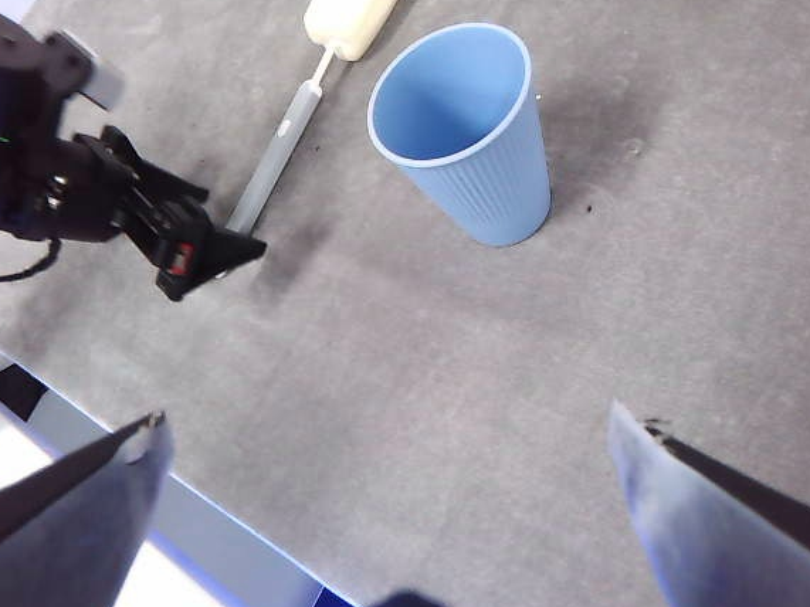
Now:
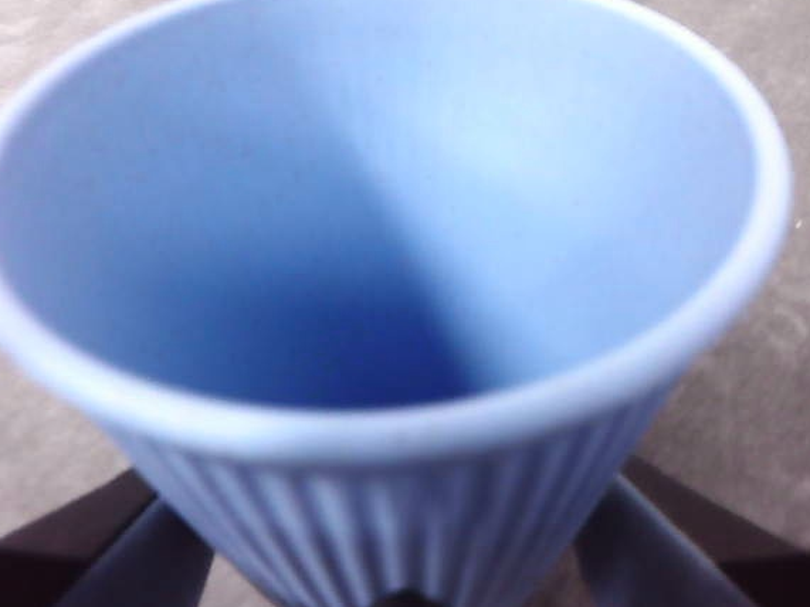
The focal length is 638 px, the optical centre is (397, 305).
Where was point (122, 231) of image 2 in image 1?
[393, 125]
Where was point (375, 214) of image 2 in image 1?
[447, 96]
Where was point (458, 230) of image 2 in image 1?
[475, 93]
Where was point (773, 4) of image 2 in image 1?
out of view
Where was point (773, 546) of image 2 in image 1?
on the gripper
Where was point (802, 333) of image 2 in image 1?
[626, 84]
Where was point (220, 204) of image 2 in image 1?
[407, 109]
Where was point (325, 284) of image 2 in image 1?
[437, 124]
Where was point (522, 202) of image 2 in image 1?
[491, 80]
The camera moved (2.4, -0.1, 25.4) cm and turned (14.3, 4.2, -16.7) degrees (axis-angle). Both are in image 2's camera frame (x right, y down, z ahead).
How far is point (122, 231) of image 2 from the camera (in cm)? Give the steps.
Same point in image 1: (393, 125)
Lens distortion: small
Without the rotation = (393, 125) rotated by (-14.3, -4.2, 16.7) degrees = (375, 286)
Parallax in x = 375 - 122 = 253 px
Pixels from centre = 375 - 397 = -22 px
Depth = (focal length * move right - pixels from centre * move ahead) / parallax = (638 * 2.4 - (-22) * 25.4) / 253 = (1531.2 - (-558.8)) / 253 = 2090 / 253 = 8.3 cm
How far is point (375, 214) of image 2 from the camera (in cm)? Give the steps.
Same point in image 1: (447, 96)
Lens distortion: small
Without the rotation = (447, 96) rotated by (-14.3, -4.2, 16.7) degrees = (432, 276)
Parallax in y = 276 - 214 = 62 px
Pixels from centre = 276 - 305 = -29 px
Depth = (focal length * move down - pixels from centre * move ahead) / parallax = (638 * (-0.1) - (-29) * 25.4) / 62 = (-63.8 - (-736.6)) / 62 = 672.8 / 62 = 10.9 cm
